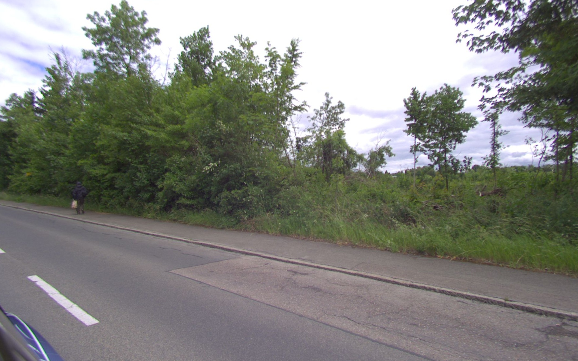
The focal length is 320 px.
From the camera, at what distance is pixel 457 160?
24.6 meters

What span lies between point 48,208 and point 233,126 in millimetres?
20048

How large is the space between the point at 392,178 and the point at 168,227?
92.9 ft

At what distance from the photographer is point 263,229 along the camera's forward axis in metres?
9.92

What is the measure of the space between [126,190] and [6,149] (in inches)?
1345

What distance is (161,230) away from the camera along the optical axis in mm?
11350

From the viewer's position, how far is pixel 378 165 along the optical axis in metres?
34.1

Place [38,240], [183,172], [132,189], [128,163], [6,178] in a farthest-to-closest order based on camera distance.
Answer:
[6,178] > [128,163] > [132,189] > [183,172] > [38,240]

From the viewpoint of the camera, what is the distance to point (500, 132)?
730 inches

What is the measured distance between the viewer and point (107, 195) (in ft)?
58.4

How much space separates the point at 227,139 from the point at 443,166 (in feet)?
67.3

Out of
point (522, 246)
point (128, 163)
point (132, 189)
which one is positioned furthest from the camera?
point (128, 163)

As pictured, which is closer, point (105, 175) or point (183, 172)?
point (183, 172)

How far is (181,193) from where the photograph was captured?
12855 mm

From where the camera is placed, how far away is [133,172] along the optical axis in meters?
15.2

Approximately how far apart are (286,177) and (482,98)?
630 centimetres

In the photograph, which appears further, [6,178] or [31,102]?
[31,102]

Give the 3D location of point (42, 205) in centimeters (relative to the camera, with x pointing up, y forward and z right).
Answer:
(-195, 2658, -1992)

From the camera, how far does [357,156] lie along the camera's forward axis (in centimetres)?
2154

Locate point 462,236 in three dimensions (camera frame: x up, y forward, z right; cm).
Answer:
(-124, 738, 397)

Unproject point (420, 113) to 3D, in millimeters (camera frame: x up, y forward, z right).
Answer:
(4685, 23218, 9452)

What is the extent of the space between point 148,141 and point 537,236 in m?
14.5
